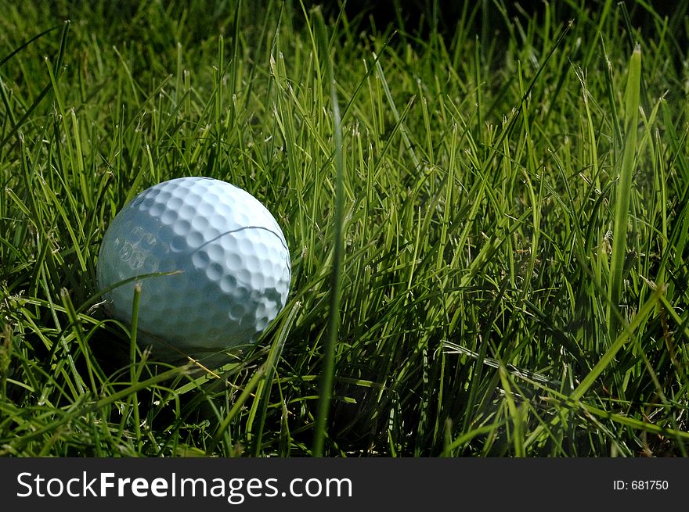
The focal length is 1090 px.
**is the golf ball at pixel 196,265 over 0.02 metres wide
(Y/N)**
Y

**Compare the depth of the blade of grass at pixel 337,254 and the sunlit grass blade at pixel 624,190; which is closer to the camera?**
Comparing how far the blade of grass at pixel 337,254 and the sunlit grass blade at pixel 624,190 are from the camera, the nearer is the blade of grass.

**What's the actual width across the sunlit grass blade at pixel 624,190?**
Side to side, the width of the sunlit grass blade at pixel 624,190 is about 0.003 metres.

